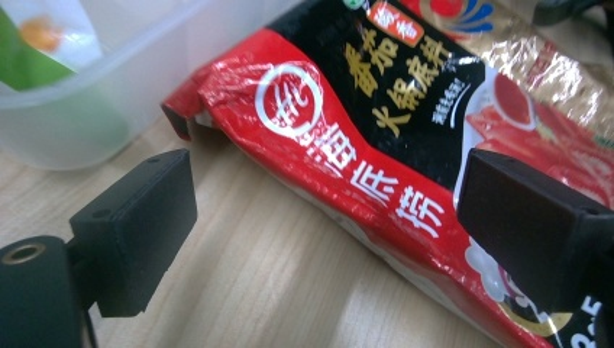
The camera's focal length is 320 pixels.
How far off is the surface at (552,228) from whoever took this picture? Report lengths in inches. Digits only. 2.5
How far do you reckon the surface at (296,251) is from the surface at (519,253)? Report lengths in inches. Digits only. 3.0
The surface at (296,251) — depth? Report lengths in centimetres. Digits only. 12.5
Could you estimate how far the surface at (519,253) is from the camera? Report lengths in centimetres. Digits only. 7.3
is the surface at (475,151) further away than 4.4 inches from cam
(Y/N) N.
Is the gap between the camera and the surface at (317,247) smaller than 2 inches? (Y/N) N.
